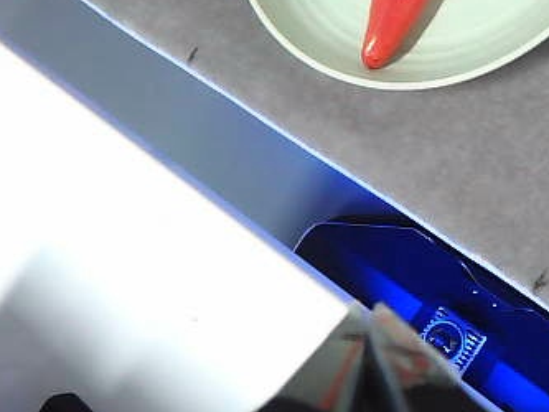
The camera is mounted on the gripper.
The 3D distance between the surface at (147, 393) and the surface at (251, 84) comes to 170 millimetres.
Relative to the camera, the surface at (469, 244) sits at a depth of 330 millimetres.
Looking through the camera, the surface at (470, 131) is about 335 millimetres away.
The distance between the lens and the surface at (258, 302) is 378 millimetres.
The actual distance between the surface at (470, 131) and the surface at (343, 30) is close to 81 millimetres.
